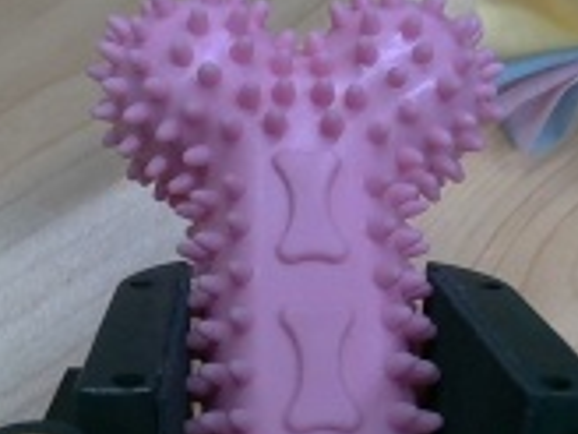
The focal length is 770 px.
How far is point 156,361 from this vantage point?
0.074m

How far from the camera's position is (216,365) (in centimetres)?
8.6

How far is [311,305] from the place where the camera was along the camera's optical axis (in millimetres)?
90

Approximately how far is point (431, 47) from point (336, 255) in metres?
0.038

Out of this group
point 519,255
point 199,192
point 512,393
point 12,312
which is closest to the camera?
point 512,393

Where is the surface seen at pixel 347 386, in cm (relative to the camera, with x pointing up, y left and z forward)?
(-1.9, -0.6, 8.5)

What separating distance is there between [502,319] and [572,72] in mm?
98

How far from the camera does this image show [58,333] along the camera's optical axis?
15.0 centimetres

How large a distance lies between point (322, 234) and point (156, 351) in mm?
27

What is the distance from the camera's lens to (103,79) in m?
0.116

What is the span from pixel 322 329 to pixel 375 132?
0.029 metres

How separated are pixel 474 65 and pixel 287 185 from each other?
3.8cm

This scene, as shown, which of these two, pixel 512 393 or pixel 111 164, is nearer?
pixel 512 393

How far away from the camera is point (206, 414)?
0.278 ft

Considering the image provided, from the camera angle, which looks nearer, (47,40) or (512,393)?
(512,393)

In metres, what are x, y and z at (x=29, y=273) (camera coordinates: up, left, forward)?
(-0.012, 0.054, 0.155)

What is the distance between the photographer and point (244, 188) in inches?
3.85

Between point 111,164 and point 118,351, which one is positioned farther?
point 111,164

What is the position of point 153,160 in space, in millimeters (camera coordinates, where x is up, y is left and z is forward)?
(8, 19, 108)

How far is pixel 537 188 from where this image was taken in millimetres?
180

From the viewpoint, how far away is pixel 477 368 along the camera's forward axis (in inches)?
3.22

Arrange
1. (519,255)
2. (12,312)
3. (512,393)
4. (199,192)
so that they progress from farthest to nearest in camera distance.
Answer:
(519,255)
(12,312)
(199,192)
(512,393)
